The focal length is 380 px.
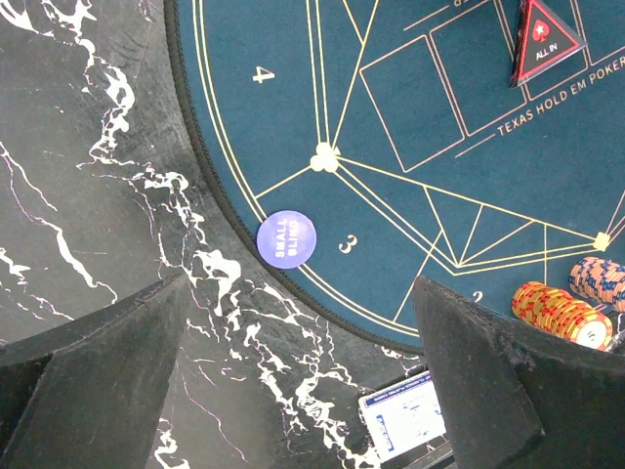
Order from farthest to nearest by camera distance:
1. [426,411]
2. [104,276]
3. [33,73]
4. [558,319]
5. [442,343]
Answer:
1. [426,411]
2. [558,319]
3. [104,276]
4. [33,73]
5. [442,343]

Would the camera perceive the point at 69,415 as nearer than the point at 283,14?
Yes

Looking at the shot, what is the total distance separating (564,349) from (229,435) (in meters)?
0.340

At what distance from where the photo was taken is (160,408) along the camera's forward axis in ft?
0.407

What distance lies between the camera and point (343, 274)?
1.077ft

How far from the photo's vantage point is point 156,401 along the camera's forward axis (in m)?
0.120

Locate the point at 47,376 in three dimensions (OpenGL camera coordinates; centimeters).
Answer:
(-4.8, -2.6, -7.0)

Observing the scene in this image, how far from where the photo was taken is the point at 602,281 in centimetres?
34.4

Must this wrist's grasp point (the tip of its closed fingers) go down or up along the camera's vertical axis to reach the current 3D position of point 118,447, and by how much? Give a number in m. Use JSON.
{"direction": "down", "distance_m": 0.035}

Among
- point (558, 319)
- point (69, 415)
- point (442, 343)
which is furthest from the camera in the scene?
point (558, 319)

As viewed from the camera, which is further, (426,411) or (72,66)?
(426,411)

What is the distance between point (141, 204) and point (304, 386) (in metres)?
0.215

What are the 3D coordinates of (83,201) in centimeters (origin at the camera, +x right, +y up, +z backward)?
(-16.4, 2.6, -28.0)

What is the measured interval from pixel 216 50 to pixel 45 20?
0.111 meters

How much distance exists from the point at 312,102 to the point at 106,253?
196 millimetres

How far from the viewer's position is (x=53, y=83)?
259 millimetres

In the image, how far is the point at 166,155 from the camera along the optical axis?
28.3 cm

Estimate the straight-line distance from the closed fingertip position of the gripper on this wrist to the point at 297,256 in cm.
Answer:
16.3

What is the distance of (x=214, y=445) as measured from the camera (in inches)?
13.84

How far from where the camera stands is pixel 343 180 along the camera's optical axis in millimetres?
309

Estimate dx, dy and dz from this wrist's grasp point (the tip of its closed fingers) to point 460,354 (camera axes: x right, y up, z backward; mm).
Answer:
(45, -14, 44)

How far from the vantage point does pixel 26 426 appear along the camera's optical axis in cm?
6.6

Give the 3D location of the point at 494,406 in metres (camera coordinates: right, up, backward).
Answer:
(0.043, -0.039, -0.086)

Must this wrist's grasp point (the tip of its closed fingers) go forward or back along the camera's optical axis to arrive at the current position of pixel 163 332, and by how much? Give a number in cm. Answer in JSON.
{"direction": "back", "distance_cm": 2.5}

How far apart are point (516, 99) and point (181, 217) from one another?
0.293 m

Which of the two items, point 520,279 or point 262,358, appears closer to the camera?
point 262,358

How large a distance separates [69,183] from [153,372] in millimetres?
218
